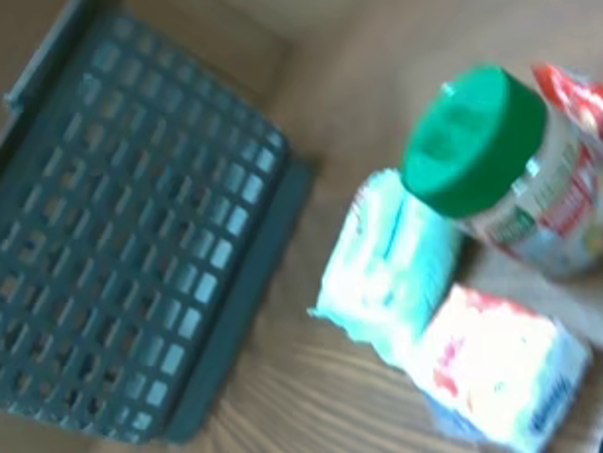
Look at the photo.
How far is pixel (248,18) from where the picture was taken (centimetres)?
106.5 cm.
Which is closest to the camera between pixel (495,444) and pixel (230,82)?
Pixel (495,444).
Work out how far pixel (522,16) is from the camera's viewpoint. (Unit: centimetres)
44.4 cm.
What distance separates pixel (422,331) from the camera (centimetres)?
35.1 cm.
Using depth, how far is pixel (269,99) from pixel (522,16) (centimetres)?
60.8 cm.
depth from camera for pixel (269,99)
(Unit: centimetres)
101.4 cm.
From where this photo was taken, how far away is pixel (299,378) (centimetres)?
47.1 cm.
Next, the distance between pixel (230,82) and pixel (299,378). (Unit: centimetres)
68.9 cm.
